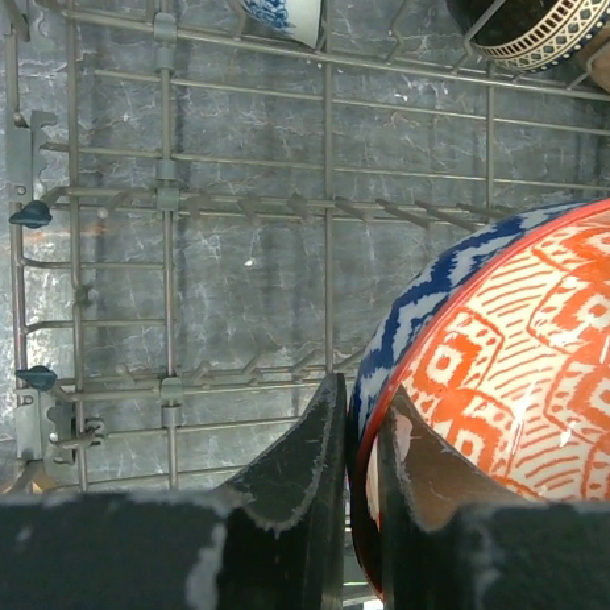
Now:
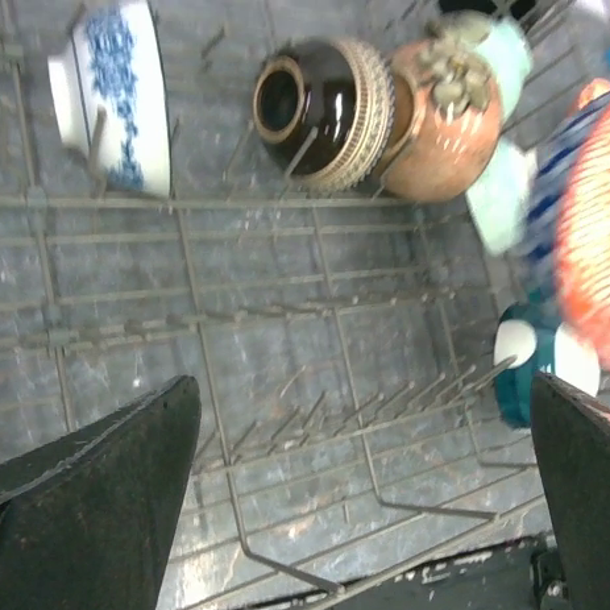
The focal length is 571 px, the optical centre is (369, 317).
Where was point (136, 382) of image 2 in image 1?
[249, 262]
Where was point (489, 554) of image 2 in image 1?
hidden
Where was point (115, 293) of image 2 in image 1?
[240, 157]
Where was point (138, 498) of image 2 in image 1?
on the gripper
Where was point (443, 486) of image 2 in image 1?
hidden
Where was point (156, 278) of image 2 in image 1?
[289, 146]
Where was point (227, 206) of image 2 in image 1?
[386, 70]
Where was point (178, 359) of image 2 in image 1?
[299, 245]
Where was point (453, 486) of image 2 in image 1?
hidden
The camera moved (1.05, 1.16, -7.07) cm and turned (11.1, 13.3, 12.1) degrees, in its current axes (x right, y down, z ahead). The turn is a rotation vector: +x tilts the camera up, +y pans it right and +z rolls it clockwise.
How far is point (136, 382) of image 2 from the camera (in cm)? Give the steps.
Same point in image 1: (249, 262)
Lens distortion: small
Without the rotation = (249, 262) rotated by (-11.1, -13.3, -12.1) degrees = (103, 416)
Shift in y = 416 − 382 = 34 px
Pixels from centre = 416 − 317 = 99 px
Depth = (focal length × move down − pixels from centre × move ahead) / shift = (571 × 1.16 − 99 × (-7.07)) / 34 = (662.36 − (-699.93)) / 34 = 1362.29 / 34 = 40.1 cm
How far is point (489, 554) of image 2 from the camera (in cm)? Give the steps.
Same point in image 1: hidden, so can't triangulate
Estimated depth ≈ 53.2 cm
